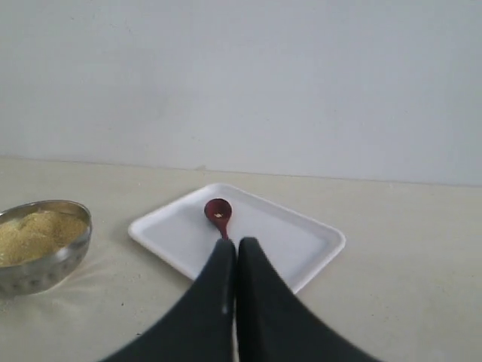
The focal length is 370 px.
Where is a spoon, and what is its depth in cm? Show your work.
Location: (218, 210)
Edges: (208, 219), (229, 219)
Size in the image = 229 - 208 = 21 px
True size: about 3.1 cm
Depth = focal length * true size / size in the image = 370 * 3.1 / 21 = 54.6 cm
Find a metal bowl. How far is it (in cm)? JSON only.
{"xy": [32, 277], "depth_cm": 39.3}
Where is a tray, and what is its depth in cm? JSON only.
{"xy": [298, 244], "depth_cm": 50.1}
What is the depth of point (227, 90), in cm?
64.2
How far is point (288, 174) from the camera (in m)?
0.694
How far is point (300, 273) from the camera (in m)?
0.448
